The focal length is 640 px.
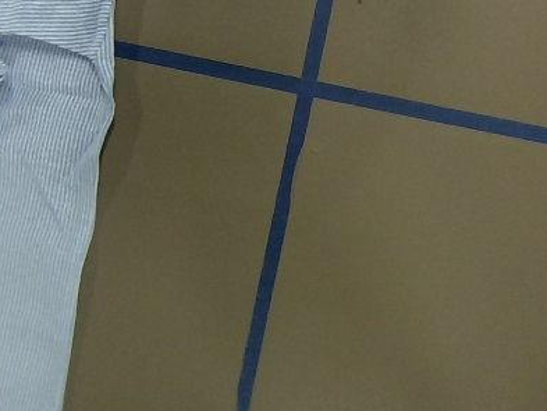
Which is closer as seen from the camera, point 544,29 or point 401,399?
point 544,29

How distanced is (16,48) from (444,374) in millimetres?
333

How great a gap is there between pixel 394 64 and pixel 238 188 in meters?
0.122

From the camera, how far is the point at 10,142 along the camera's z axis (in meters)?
0.407

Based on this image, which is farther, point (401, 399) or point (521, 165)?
point (401, 399)

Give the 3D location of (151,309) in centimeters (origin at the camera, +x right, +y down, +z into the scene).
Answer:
(-7.6, 6.5, 41.5)

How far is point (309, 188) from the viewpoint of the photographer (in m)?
0.395

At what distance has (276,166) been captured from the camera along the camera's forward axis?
39.5cm

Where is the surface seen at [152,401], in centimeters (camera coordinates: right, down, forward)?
(-7.5, 12.3, 42.2)

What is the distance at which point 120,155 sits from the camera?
405 millimetres

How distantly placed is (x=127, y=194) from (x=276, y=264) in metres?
0.102

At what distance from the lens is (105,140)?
40.5 centimetres

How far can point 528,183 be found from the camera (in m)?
0.379

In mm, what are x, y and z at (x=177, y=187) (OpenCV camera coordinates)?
(-59, -11, 404)

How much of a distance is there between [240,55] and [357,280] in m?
0.156

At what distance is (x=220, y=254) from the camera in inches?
15.98

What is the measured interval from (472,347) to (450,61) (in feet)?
0.574

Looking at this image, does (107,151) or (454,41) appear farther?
(107,151)

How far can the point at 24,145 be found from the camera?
0.406 meters

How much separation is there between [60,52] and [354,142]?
7.44 inches

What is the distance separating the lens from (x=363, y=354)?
1.324 feet
